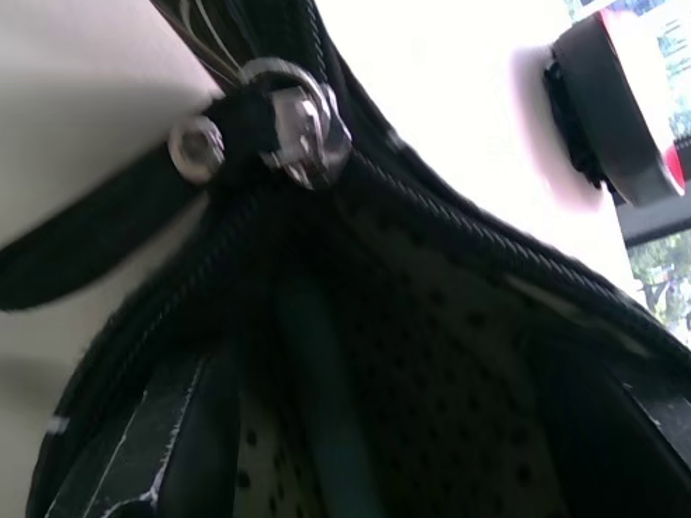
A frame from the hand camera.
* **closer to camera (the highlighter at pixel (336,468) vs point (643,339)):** point (643,339)
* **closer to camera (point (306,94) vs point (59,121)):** point (306,94)
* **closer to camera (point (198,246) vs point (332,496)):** point (198,246)
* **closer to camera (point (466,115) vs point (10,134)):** point (10,134)
